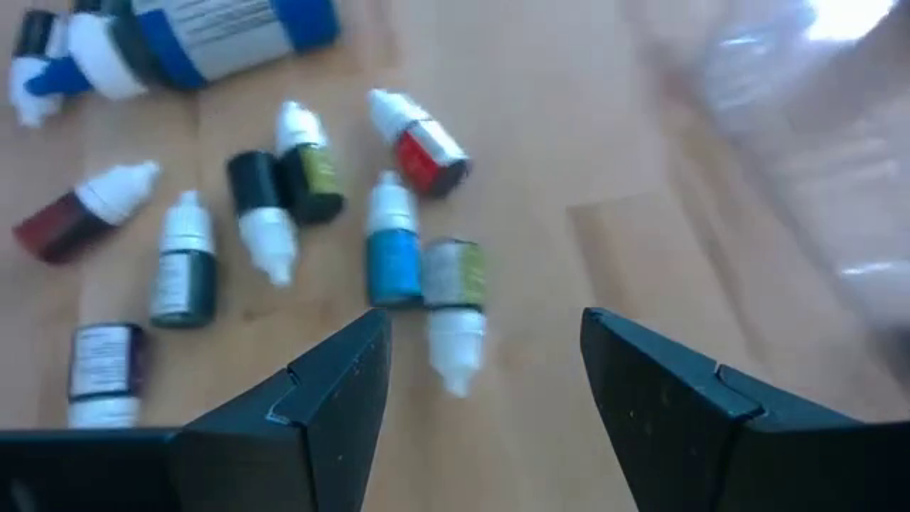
If the blue bottle at (x=393, y=239) were shoved sideways into the white cap at (x=115, y=192), which side of the blue bottle at (x=393, y=239) would take the hit, right or left, as the camera sees it?
Left
From the camera's view, a person staring at the white cap at (x=115, y=192) hears 'look at the blue bottle at (x=393, y=239)'. Which way do they turn, left or right?
Right
